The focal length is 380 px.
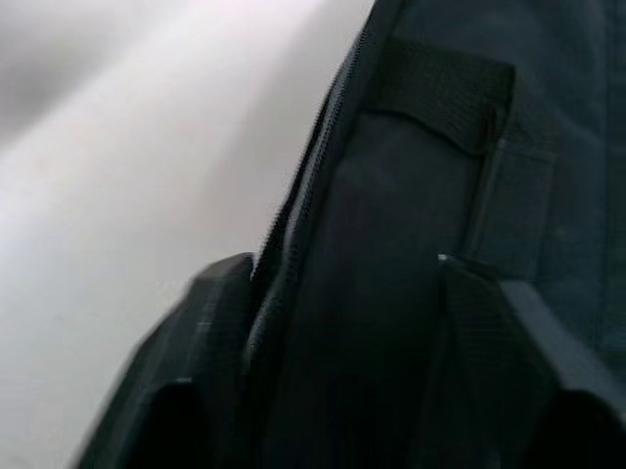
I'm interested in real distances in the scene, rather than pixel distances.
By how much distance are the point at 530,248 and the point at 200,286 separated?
0.085 metres

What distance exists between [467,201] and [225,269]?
7.3 cm

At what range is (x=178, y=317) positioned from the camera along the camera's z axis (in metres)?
0.065

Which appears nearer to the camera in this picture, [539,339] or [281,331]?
[539,339]

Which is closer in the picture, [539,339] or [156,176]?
[539,339]

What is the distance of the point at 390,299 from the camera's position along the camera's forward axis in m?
0.096

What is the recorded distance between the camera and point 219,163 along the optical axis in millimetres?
146

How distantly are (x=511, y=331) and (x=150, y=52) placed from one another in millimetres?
176

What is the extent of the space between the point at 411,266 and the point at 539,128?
0.201 feet

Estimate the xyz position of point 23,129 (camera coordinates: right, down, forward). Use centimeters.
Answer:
(-10.9, -3.9, 14.3)

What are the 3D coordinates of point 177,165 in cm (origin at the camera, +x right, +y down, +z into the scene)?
(-5.0, -2.5, 14.4)

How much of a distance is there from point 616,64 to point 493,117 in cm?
6.0

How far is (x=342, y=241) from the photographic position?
9.9cm

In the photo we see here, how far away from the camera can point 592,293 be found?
0.328ft

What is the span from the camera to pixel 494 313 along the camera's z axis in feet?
0.219

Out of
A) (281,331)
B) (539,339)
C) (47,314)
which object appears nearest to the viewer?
(539,339)

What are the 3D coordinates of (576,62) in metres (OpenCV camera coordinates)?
(0.092, -0.059, 0.131)

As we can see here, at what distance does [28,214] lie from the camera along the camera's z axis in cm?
12.9

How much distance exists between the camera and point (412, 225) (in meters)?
0.108

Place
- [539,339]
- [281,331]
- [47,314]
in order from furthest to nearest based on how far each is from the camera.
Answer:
[47,314] → [281,331] → [539,339]

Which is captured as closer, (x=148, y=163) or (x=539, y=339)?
(x=539, y=339)

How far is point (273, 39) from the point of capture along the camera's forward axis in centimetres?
18.0

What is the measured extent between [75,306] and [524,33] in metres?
0.174
